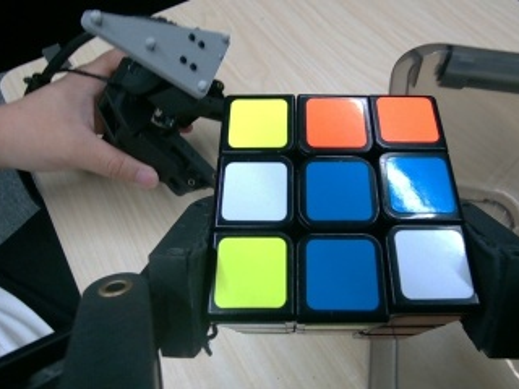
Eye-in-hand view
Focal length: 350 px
Does the puzzle cube at pixel (341,201) fit in 13 cm of space side to side? Answer yes or no.
yes

What's the range from the camera to the puzzle cube at pixel (341,201)? [centimetres]
8.1

